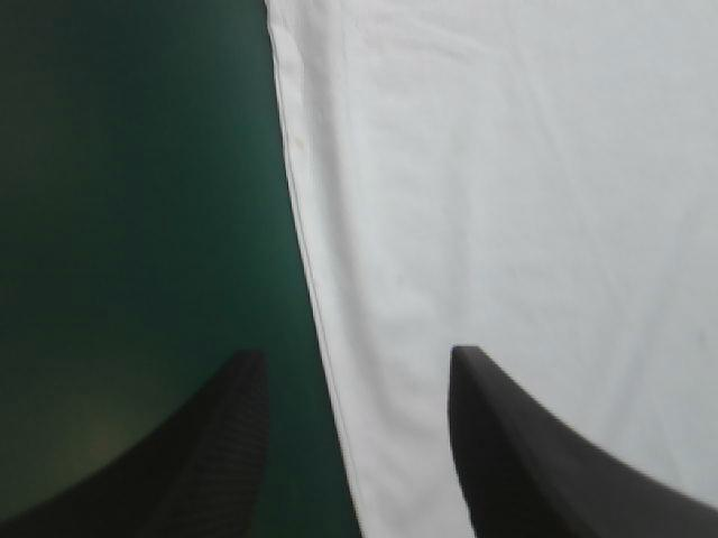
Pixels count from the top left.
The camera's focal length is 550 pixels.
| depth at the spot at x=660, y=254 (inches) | 11.7 |
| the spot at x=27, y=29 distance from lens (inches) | 12.1 |
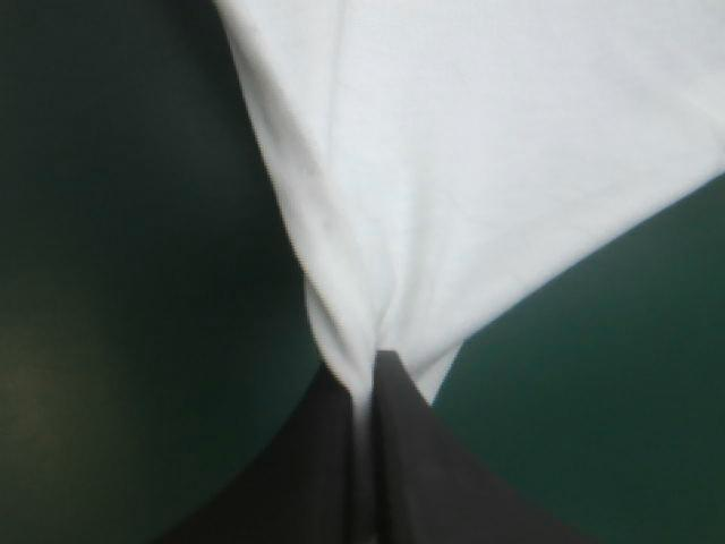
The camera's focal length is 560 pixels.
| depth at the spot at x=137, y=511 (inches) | 8.8 |
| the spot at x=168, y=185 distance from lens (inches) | 8.7 |
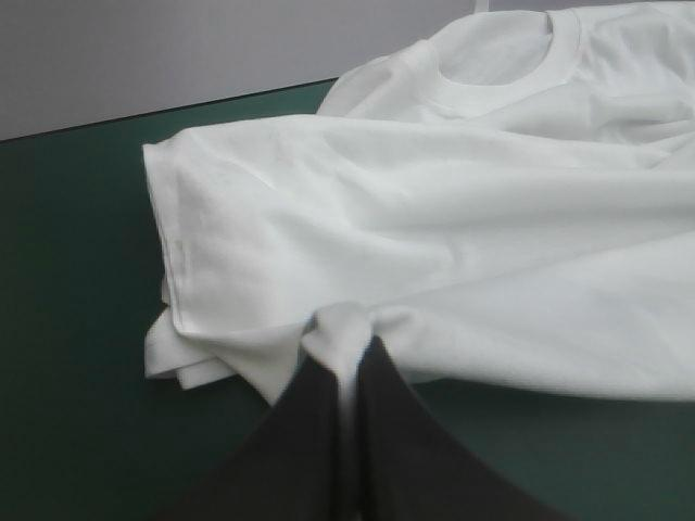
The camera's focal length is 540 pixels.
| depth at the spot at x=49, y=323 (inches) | 11.0 |
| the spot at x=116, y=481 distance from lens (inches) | 10.2 |
